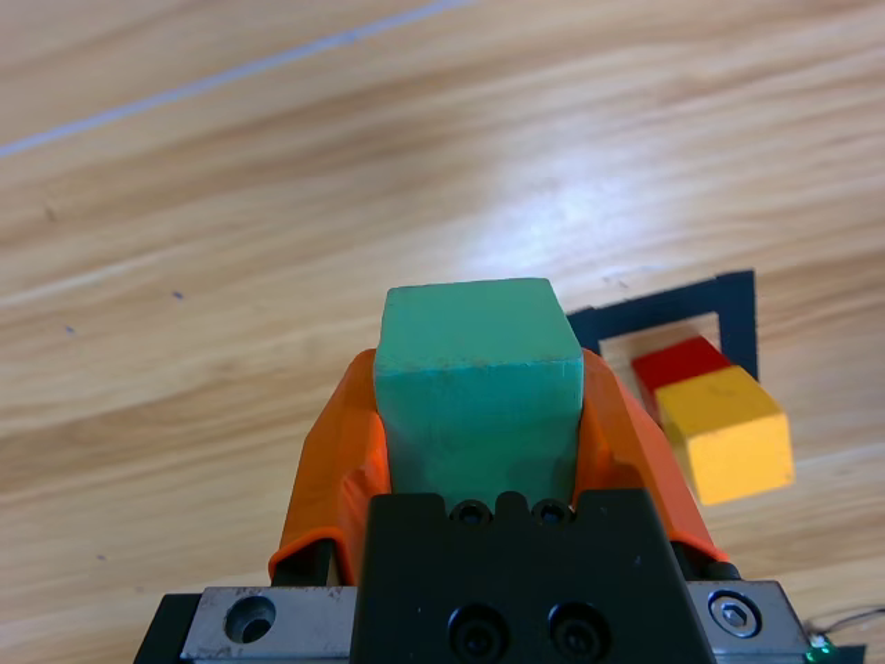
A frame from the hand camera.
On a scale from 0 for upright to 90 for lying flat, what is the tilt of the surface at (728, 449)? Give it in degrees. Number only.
89

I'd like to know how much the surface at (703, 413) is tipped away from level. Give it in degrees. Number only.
88

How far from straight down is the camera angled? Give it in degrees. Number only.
23

